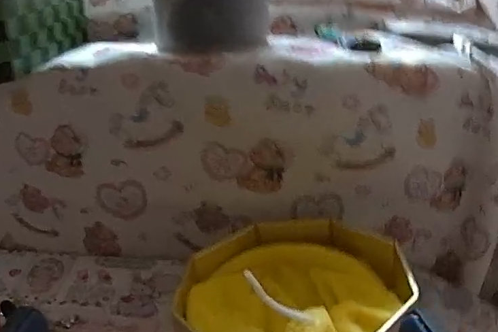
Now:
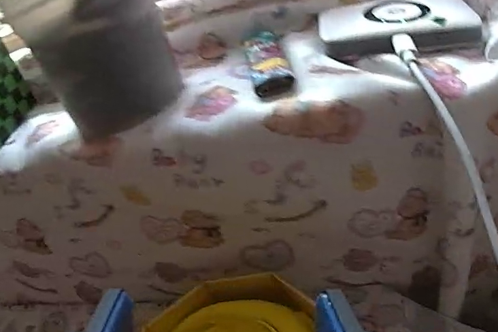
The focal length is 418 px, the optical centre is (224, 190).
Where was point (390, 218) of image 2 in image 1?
[438, 183]
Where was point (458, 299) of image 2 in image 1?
[483, 271]
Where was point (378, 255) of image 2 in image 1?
[414, 228]
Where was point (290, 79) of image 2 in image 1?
[378, 44]
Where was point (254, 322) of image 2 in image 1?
[311, 264]
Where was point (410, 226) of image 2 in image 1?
[449, 199]
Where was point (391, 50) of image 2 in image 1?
[451, 43]
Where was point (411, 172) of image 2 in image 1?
[460, 142]
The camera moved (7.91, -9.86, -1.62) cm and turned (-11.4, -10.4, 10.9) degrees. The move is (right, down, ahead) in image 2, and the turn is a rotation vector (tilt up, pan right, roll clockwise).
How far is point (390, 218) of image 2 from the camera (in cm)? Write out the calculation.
Same point in image 1: (438, 183)
Lens distortion: too large to triangulate
Depth by eye ≈ 23.3 cm
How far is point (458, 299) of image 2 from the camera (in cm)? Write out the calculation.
Same point in image 1: (483, 271)
Lens distortion: too large to triangulate
Depth by eye ≈ 23.5 cm
